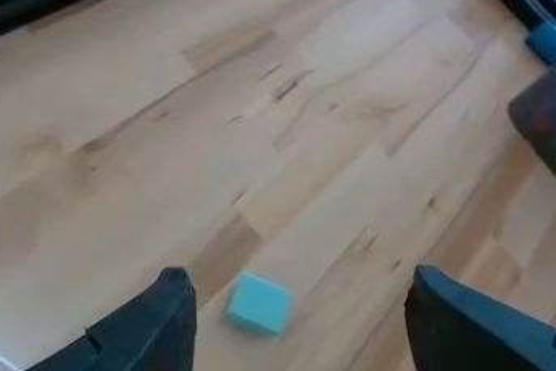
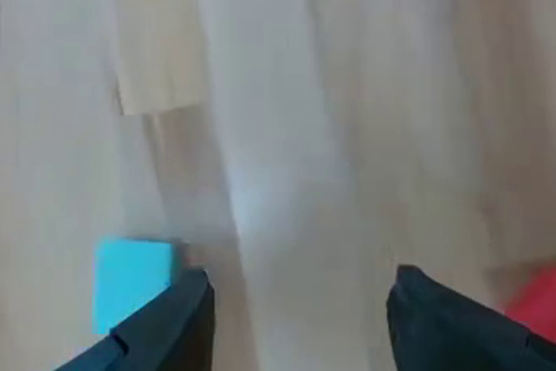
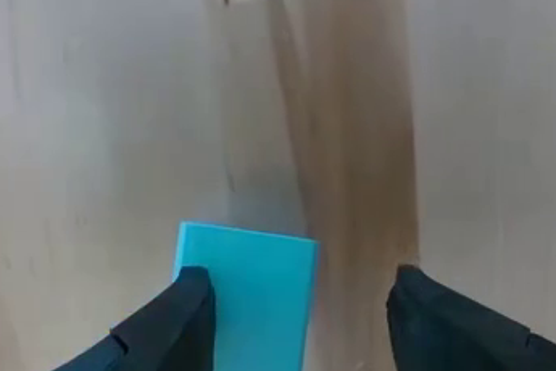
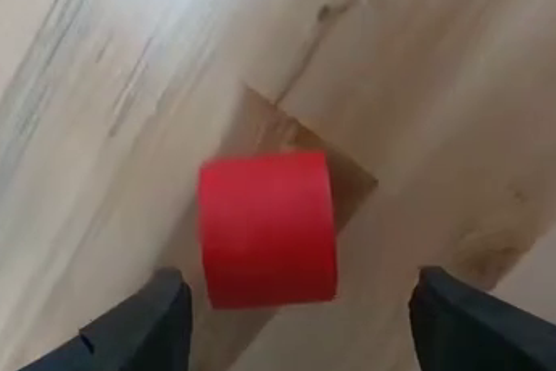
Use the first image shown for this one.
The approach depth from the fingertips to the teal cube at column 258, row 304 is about nineteen centimetres.
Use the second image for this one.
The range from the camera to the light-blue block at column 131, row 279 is twenty centimetres.
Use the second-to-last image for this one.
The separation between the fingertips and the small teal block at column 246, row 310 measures one centimetre.
